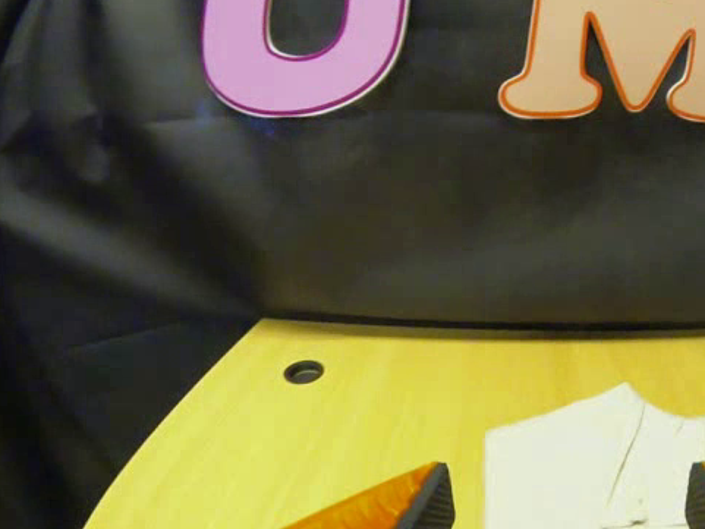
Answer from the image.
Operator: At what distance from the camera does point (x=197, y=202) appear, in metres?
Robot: 0.613m
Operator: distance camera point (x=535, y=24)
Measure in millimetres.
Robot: 393mm
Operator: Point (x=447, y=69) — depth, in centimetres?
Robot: 45.1cm
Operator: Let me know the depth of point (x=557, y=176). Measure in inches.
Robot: 18.9in
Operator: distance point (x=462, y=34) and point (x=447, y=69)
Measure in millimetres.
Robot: 45mm
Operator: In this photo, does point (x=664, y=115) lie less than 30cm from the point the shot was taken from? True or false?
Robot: False
